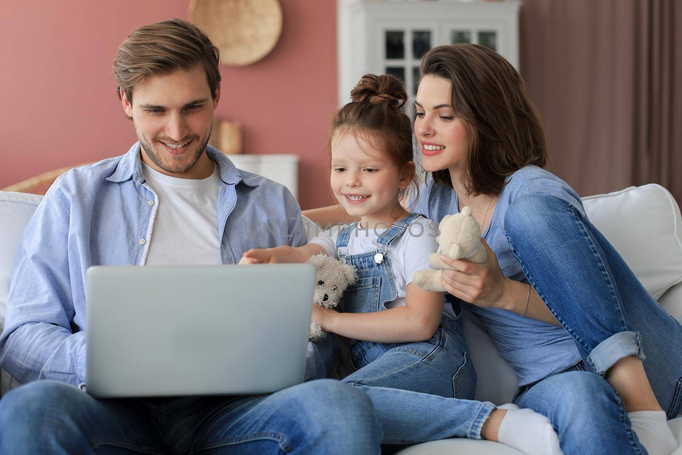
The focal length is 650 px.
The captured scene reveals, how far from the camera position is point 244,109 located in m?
4.46

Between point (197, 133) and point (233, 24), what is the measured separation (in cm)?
309

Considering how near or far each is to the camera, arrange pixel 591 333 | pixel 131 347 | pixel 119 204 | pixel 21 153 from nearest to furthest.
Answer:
pixel 131 347
pixel 591 333
pixel 119 204
pixel 21 153

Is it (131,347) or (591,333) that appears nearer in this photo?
(131,347)

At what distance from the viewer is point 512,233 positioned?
129 centimetres

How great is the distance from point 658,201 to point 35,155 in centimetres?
381

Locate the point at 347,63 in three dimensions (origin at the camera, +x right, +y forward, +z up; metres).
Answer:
(0.04, 4.39, 1.12)

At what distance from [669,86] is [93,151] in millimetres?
3865

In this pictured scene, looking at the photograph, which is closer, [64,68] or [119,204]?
[119,204]

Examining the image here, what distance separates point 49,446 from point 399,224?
860mm

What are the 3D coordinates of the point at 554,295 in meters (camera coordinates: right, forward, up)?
(0.41, 1.24, -0.13)

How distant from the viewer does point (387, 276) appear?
4.76ft

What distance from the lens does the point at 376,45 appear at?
4.19m

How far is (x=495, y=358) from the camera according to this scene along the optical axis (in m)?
1.55

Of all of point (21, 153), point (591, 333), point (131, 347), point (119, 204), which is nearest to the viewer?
point (131, 347)

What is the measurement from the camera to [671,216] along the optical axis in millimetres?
1764

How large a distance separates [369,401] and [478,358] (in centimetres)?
60

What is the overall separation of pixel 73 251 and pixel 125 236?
119 millimetres

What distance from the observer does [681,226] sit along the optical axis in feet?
5.81

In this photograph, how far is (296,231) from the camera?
1.62 metres

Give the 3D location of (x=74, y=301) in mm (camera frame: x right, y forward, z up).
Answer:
(-565, 1370, -157)

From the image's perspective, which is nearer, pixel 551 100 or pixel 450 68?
pixel 450 68

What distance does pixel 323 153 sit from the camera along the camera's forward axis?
5.75 ft
